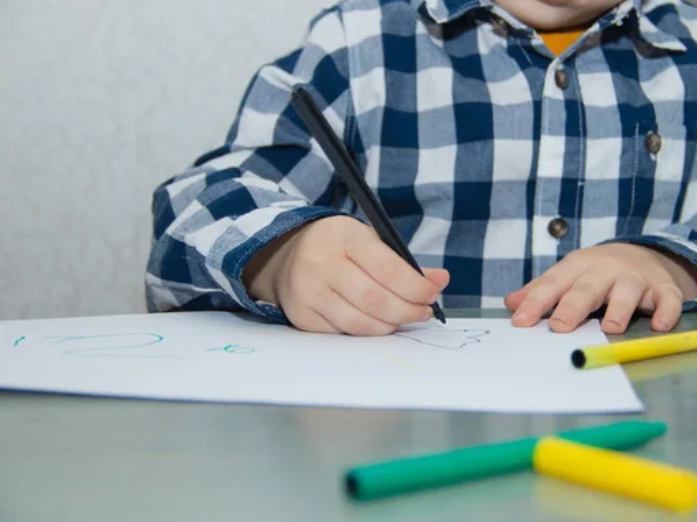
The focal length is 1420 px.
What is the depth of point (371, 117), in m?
1.066
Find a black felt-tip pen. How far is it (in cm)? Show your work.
Location: (353, 177)
Opposite edges: (293, 90), (443, 322)
Span in pixels = √((443 − 293)² + (322 − 90)²) = 276 px
True span ≈ 14.6 cm
Depth = focal length × true span / span in pixels = 1420 × 14.6 / 276 = 75.1 cm
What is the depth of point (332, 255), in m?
0.799
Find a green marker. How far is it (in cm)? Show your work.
Location: (484, 459)
Opposite edges: (348, 487), (664, 427)
Span in pixels = √((664 − 348)² + (487 − 427)²) = 322 px
True span ≈ 11.7 cm
Depth = focal length × true span / span in pixels = 1420 × 11.7 / 322 = 51.6 cm
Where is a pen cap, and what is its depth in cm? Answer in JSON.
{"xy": [619, 473], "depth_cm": 50.7}
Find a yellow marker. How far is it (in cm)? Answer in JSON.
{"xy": [658, 346], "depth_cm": 71.3}
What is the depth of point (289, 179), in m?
1.017
